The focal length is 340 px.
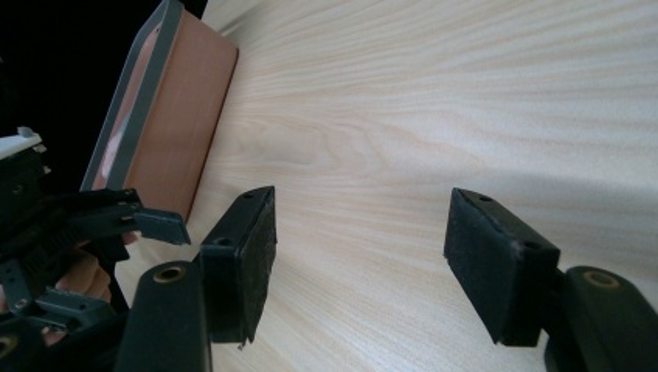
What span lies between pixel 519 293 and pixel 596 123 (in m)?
0.091

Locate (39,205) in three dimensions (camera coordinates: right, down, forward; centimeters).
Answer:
(-20.1, 1.4, 23.3)

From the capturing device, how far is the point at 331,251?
7.99 inches

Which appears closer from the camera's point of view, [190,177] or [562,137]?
[562,137]

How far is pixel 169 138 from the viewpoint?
1.186ft

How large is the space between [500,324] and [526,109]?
0.341 feet

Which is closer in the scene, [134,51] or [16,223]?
[16,223]

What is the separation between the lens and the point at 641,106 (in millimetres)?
113

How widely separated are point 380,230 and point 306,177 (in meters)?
0.082

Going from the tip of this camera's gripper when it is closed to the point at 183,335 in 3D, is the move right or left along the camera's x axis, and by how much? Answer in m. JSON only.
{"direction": "left", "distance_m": 0.031}

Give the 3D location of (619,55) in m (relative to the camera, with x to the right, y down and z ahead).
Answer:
(0.106, -0.048, 0.122)

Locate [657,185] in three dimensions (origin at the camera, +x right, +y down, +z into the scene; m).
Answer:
(0.103, 0.000, 0.105)

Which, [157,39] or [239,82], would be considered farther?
[239,82]

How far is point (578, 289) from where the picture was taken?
6.1cm

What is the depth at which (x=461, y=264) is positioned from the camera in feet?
0.300

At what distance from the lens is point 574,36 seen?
0.134 m

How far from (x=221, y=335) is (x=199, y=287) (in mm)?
17

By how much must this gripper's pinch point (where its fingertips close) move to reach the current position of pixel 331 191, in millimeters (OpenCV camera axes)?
(-7, -3, 106)

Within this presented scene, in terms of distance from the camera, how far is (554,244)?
120mm

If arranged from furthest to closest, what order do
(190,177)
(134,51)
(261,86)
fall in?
(134,51)
(190,177)
(261,86)

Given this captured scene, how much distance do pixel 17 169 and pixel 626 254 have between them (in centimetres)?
31.6

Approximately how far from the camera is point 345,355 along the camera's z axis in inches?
6.86

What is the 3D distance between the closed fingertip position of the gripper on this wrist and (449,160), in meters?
0.072

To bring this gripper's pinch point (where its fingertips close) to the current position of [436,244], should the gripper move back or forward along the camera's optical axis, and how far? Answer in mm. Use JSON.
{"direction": "forward", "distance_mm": 42}

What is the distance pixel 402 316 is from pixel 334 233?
0.217 ft

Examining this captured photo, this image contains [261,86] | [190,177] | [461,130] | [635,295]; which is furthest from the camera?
[190,177]

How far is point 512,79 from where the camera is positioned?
0.149 metres
